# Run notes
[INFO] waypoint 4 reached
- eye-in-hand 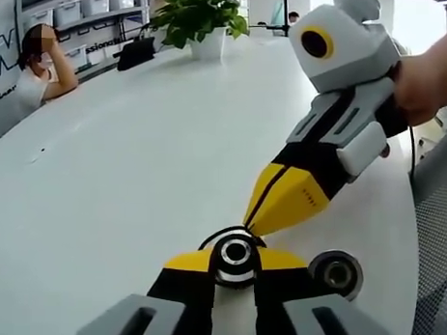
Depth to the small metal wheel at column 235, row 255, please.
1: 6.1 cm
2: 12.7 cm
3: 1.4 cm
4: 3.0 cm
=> 2: 12.7 cm
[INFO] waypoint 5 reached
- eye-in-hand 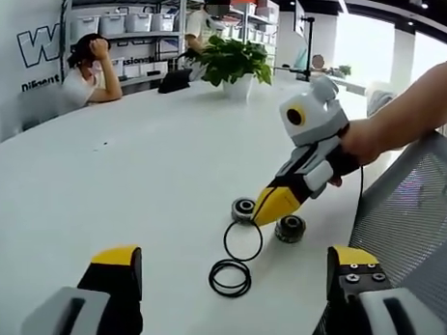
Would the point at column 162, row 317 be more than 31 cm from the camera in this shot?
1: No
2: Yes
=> 1: No
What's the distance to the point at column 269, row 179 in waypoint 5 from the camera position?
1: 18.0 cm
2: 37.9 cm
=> 2: 37.9 cm
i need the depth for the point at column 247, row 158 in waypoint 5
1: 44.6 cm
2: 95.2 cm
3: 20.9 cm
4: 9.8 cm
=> 1: 44.6 cm
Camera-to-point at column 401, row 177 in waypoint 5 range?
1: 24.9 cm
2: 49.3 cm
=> 1: 24.9 cm
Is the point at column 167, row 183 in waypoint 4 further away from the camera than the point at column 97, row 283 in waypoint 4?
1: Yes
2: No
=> 1: Yes
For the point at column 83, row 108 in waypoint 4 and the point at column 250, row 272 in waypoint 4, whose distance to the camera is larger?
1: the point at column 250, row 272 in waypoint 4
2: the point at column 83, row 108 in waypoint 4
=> 2: the point at column 83, row 108 in waypoint 4
